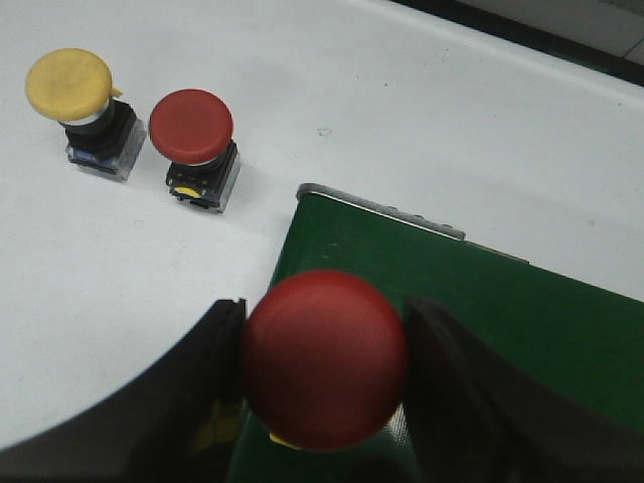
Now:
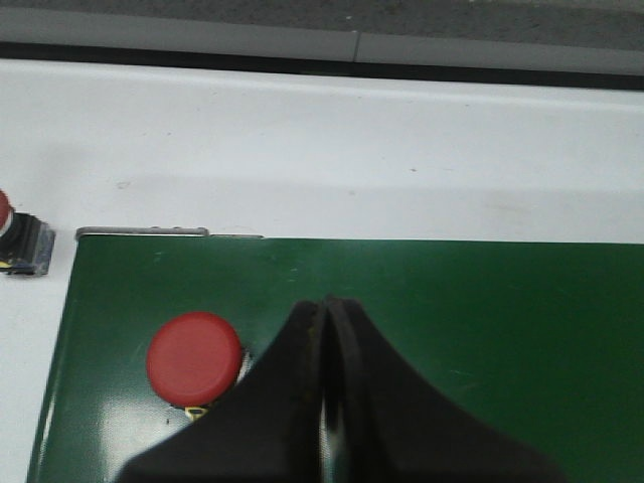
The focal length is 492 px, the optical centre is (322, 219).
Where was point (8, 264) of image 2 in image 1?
[199, 194]
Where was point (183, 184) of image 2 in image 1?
[392, 151]
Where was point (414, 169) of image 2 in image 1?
out of view
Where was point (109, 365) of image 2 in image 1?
hidden
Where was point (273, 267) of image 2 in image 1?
[538, 305]
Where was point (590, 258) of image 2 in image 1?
out of view
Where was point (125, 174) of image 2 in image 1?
[329, 119]
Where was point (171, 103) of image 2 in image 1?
[395, 47]
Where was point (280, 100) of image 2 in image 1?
[521, 79]
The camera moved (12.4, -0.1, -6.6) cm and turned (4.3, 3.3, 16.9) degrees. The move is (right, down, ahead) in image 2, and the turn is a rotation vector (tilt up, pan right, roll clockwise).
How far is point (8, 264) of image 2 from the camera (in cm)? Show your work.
Same point in image 1: (199, 194)
Lens distortion: small
Without the rotation = (199, 194) rotated by (-4.3, -3.3, -16.9) degrees = (172, 272)
Disparity in x = 172 - 8 = 164 px
Pixels from centre = 172 - 322 = -150 px
Depth = (focal length * move right - pixels from centre * move ahead) / disparity = (492 * 12.4 - (-150) * (-6.6)) / 164 = (6100.8 - 990) / 164 = 5110.8 / 164 = 31.2 cm
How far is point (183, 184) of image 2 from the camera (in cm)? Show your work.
Same point in image 1: (392, 151)
Lens distortion: small
Without the rotation = (392, 151) rotated by (-4.3, -3.3, -16.9) degrees = (346, 175)
Disparity in x = 346 - 183 = 163 px
Pixels from centre = 346 - 322 = 24 px
Depth = (focal length * move right - pixels from centre * move ahead) / disparity = (492 * 12.4 - 24 * (-6.6)) / 163 = (6100.8 - (-158.4)) / 163 = 6259.2 / 163 = 38.4 cm
